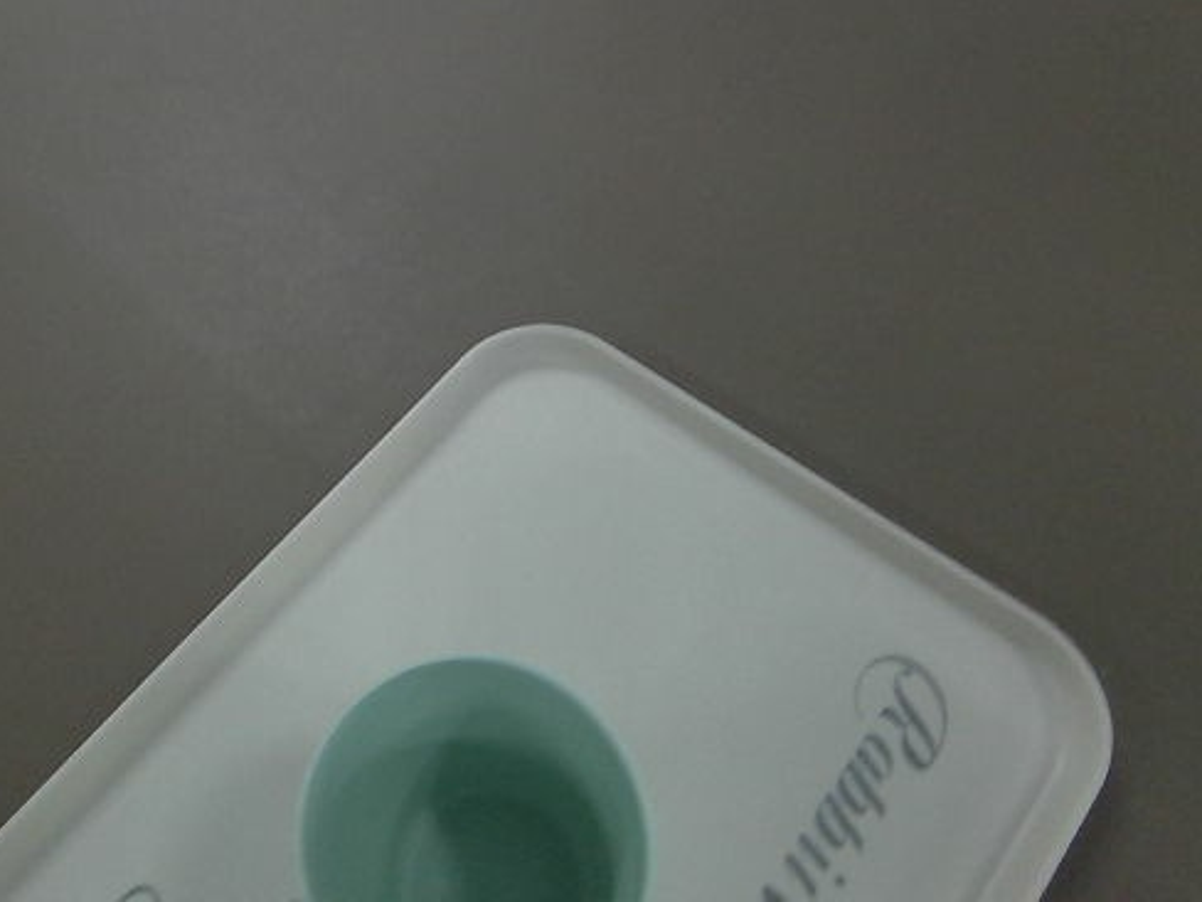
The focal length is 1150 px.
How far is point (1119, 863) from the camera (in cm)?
30.1
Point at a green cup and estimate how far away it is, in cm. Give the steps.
Pixel: (469, 784)
Endpoints: (309, 780), (631, 780)
Span in pixels = 631 - 309 = 322 px
True span: about 7.6 cm
Distance = focal length * true span / span in pixels = 1150 * 7.6 / 322 = 27.1 cm
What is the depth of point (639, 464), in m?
0.38
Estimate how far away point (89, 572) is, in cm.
37.3
